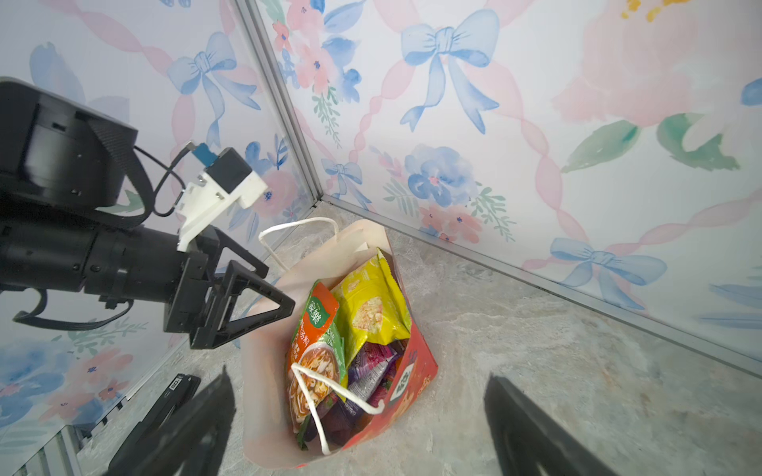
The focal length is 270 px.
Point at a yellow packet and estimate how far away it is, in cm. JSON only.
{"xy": [374, 314], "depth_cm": 28.1}
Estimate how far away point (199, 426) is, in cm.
7.4
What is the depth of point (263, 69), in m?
0.603
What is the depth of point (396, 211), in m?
0.690
